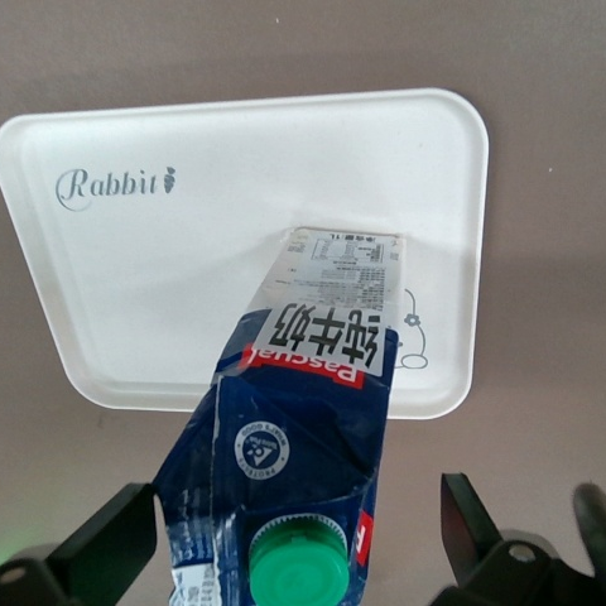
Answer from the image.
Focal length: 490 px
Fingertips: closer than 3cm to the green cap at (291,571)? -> nope
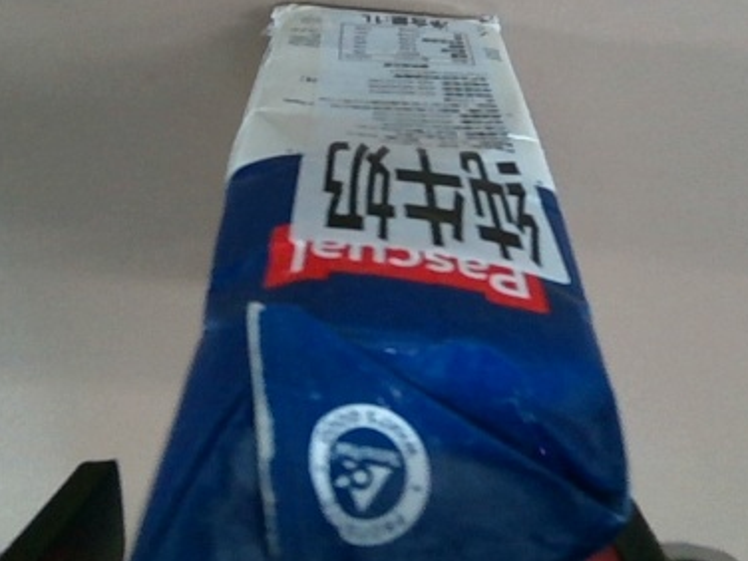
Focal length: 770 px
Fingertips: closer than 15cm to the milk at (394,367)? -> yep
